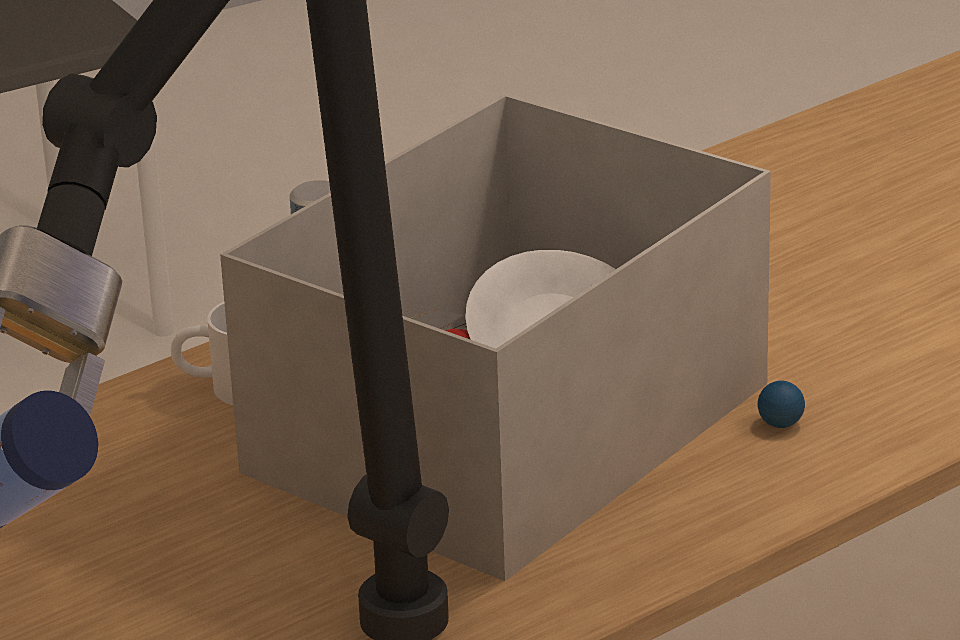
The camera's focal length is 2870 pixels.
* **the ball at (781, 404) depth estimate:** 2.57 meters
* **measured depth of point (401, 138):** 4.65 meters
* **proximity winner point (782, 206) vs point (423, 627):** point (423, 627)
